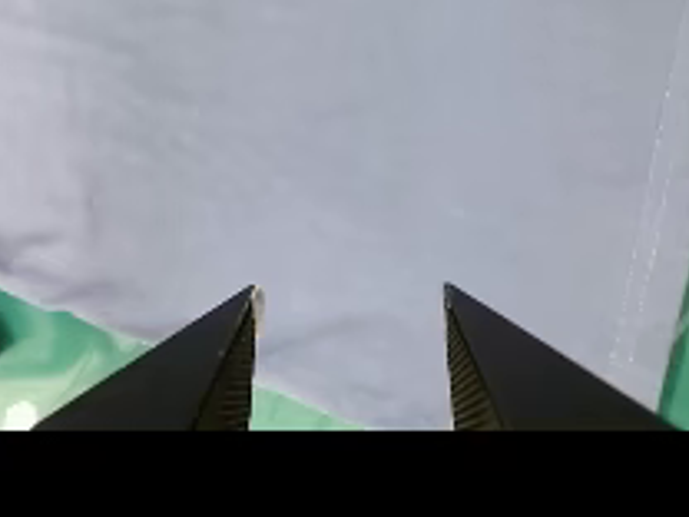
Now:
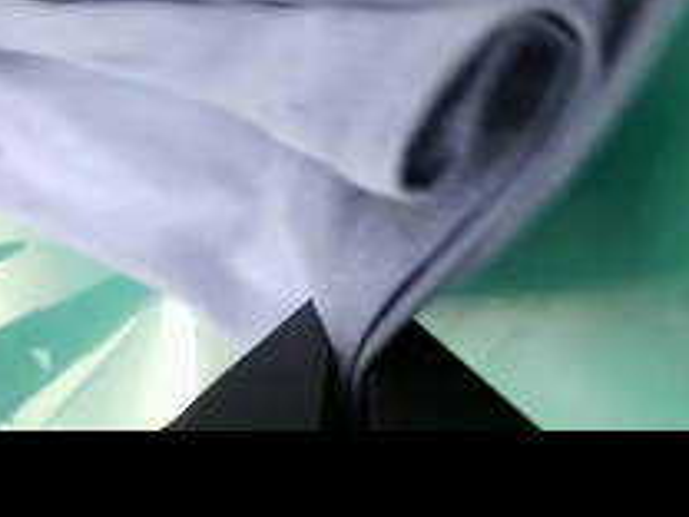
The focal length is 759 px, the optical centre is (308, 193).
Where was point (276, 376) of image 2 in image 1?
on the gripper
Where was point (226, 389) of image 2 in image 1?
on the gripper
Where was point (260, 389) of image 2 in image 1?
on the gripper
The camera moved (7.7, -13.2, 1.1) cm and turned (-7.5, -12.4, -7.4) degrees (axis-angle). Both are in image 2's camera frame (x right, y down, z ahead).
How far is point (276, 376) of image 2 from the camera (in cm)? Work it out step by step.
Same point in image 1: it moves with the camera, so can't triangulate
Estimated depth ≈ 12.1 cm
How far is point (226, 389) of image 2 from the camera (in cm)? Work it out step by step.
Same point in image 1: it moves with the camera, so can't triangulate
Estimated depth ≈ 11.7 cm
